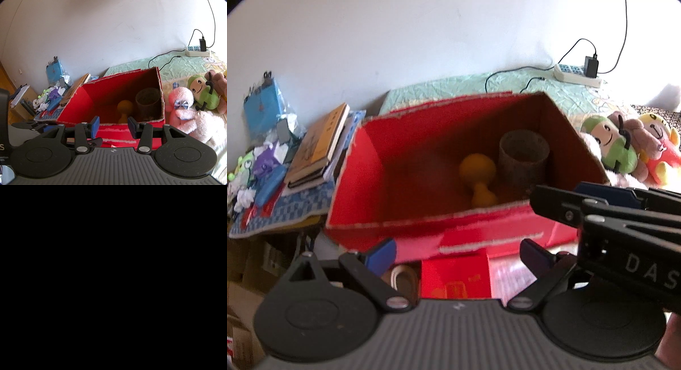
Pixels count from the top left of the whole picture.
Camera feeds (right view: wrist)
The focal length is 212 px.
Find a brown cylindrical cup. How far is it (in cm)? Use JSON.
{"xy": [524, 155], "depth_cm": 36.3}
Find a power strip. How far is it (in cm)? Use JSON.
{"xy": [576, 74], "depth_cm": 52.7}
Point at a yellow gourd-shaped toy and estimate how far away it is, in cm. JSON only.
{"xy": [478, 176], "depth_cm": 30.8}
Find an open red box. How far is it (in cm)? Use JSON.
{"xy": [363, 176], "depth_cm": 28.0}
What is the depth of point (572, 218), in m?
0.096
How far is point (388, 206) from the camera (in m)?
0.343
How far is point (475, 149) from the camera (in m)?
0.364
